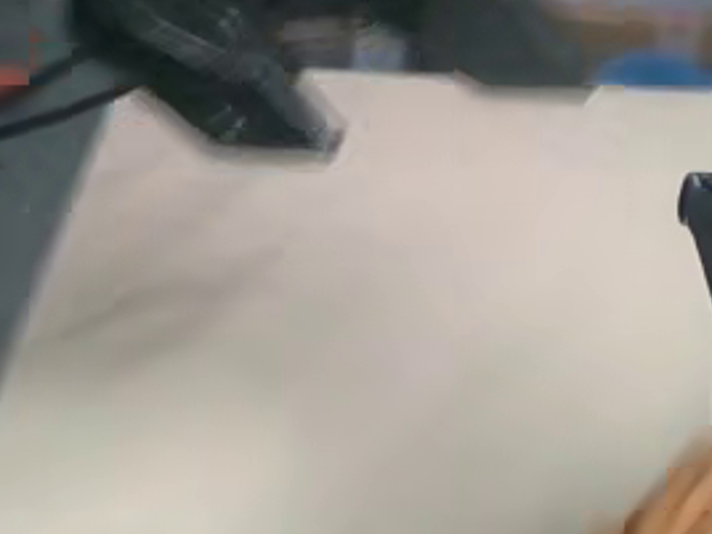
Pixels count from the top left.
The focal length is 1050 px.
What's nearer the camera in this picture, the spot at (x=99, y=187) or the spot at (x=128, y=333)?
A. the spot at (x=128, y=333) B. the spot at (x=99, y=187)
A.
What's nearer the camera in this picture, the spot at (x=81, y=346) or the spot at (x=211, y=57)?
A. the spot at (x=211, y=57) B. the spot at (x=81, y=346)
A.
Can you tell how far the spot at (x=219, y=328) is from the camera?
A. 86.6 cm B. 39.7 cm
B.
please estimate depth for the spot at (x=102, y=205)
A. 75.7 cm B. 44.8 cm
B.
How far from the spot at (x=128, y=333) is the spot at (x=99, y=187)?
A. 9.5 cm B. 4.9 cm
A.
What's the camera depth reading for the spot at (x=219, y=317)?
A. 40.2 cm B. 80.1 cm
A.
